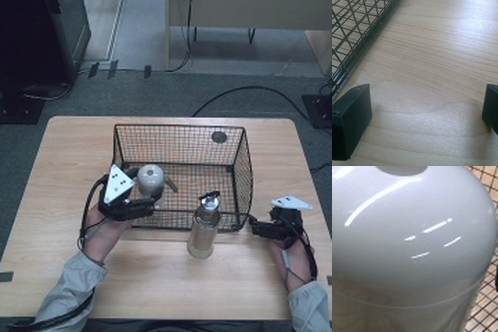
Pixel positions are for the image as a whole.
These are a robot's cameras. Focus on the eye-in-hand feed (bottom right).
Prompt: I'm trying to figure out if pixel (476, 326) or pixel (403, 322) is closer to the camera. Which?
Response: pixel (403, 322)

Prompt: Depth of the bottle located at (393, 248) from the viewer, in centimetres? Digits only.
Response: 7.3

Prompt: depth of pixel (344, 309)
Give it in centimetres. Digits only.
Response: 8.2

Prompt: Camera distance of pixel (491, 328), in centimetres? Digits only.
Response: 26.9

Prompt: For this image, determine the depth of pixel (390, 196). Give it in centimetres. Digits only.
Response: 7.5

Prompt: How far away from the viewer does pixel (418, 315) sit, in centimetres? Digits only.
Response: 8.2

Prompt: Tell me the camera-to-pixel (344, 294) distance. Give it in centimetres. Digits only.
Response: 7.8

